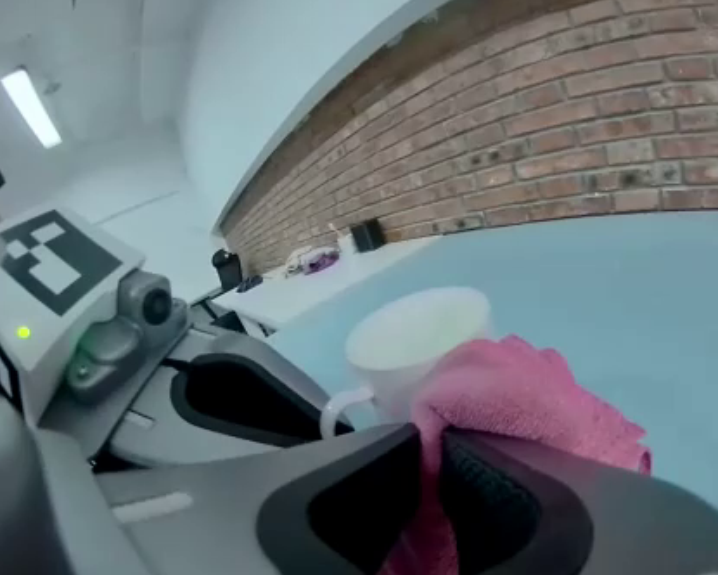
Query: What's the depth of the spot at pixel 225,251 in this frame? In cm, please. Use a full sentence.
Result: The camera's distance to the spot at pixel 225,251 comes out to 295.2 centimetres.
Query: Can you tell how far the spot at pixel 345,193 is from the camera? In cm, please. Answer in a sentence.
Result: The photo places the spot at pixel 345,193 at a depth of 119.0 centimetres.
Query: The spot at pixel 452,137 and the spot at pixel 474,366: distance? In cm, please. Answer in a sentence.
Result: The straight-line distance between the spot at pixel 452,137 and the spot at pixel 474,366 is 79.2 centimetres.
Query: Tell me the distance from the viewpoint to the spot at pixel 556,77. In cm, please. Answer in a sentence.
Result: The spot at pixel 556,77 is at a depth of 40.1 centimetres.
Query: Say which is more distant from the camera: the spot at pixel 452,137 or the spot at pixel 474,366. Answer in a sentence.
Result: Of the pair the spot at pixel 452,137 and the spot at pixel 474,366, the one farther out is the spot at pixel 452,137.
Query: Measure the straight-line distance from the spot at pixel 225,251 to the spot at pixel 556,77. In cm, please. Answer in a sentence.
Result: The straight-line distance between the spot at pixel 225,251 and the spot at pixel 556,77 is 319.2 centimetres.
